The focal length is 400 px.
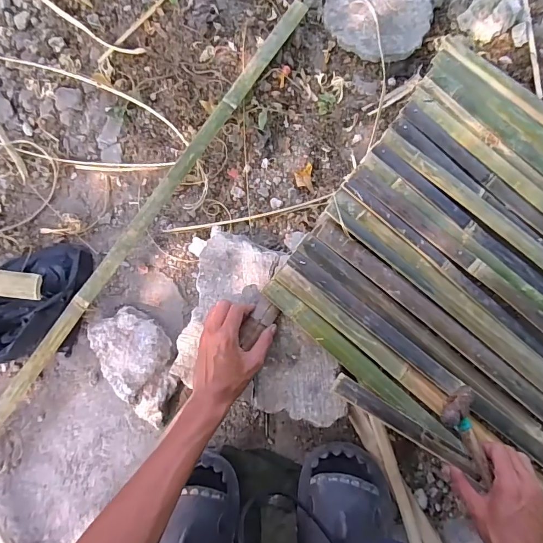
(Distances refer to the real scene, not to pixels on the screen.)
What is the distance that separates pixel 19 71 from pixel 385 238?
0.696 m

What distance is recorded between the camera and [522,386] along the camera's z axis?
0.570 metres

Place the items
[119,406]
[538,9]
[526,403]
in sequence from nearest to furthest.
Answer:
[526,403] < [119,406] < [538,9]

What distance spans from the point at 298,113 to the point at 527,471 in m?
0.633

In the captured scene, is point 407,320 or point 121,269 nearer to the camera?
point 407,320

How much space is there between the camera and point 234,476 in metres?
0.614

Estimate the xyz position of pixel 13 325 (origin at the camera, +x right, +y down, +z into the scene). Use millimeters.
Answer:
(-400, 84, 629)

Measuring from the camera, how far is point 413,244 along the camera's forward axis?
23.90 inches

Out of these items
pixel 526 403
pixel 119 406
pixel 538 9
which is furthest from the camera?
pixel 538 9

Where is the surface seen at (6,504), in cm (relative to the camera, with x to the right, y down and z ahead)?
(-42.3, 37.2, 65.0)

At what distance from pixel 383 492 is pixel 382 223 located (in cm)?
39.7

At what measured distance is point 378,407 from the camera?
552mm

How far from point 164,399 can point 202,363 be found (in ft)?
0.455

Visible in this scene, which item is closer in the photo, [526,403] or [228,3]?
[526,403]

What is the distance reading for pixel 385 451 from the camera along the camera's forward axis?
0.593m

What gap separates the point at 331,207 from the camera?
1.974ft

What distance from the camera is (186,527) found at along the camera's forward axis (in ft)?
1.787

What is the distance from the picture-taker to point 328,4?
0.716 m

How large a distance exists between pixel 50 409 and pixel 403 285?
1.985ft

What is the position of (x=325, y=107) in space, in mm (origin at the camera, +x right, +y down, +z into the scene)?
(95, -287, 692)

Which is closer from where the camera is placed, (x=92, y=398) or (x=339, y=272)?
(x=339, y=272)

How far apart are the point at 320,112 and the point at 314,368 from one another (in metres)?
0.438

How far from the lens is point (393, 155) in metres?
0.634
